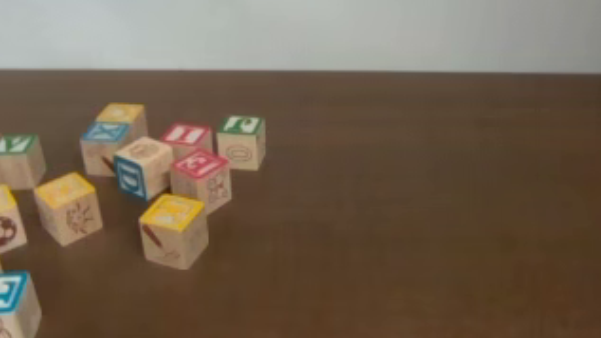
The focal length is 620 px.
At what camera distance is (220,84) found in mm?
600

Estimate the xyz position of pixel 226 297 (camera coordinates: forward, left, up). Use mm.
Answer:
(351, 43, -72)

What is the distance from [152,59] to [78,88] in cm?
8.1

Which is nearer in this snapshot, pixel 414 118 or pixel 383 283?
pixel 383 283

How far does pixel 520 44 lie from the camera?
0.605 meters

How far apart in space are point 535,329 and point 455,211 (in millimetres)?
106

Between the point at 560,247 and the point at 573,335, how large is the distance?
7.3 centimetres

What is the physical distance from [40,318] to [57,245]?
0.064m

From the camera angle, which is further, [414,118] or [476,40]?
[476,40]

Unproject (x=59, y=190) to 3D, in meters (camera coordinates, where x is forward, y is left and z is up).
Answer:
(0.386, 0.154, -0.014)

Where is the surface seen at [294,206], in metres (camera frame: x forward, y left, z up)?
(0.426, 0.005, -0.025)

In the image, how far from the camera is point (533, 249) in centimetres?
38.7

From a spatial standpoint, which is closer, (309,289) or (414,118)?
(309,289)

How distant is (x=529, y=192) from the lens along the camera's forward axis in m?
0.440

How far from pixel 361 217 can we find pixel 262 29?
0.270 meters

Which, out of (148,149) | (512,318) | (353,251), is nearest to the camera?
(512,318)

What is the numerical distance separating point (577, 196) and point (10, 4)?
0.548 metres

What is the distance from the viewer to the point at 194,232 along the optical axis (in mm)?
368

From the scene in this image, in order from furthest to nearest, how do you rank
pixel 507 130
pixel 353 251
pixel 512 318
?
pixel 507 130 → pixel 353 251 → pixel 512 318

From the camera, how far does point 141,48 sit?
0.625m

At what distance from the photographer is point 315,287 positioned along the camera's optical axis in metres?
0.358

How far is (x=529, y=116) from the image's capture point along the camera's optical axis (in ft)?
1.769

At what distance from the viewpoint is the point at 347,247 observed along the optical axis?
0.388 m
